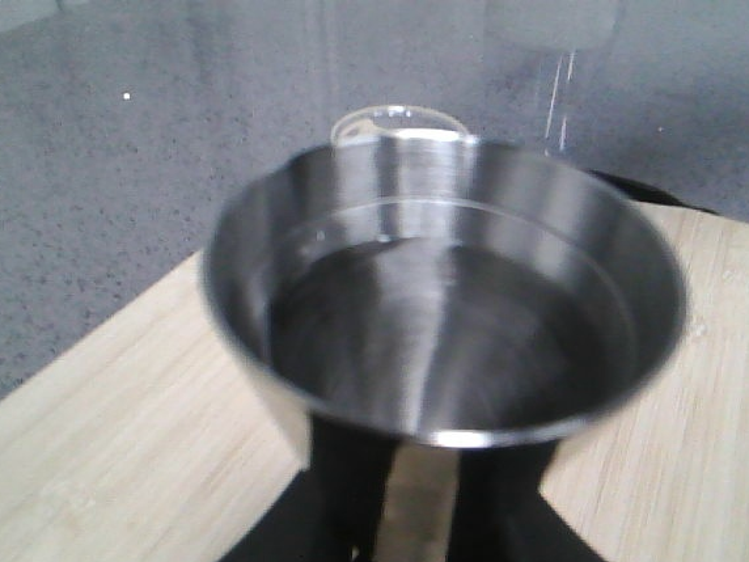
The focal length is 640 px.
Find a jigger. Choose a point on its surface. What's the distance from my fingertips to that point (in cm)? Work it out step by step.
Where the fingertips would meet: pixel (408, 471), depth ≈ 11.6 cm
Jigger: pixel (438, 300), depth ≈ 11.8 cm
Ahead = object depth − fingertip depth = 11.8 − 11.6 = 0.2 cm
Right of the fingertips ≈ 0.5 cm
Down from the fingertips ≈ -3.1 cm
Straight-line distance = √(ahead² + right² + down²) = √(0.2² + 0.5² + (-3.1)²) = 3.1 cm
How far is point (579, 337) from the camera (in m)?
0.108
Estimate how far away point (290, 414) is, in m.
0.067
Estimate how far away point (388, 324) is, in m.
0.118
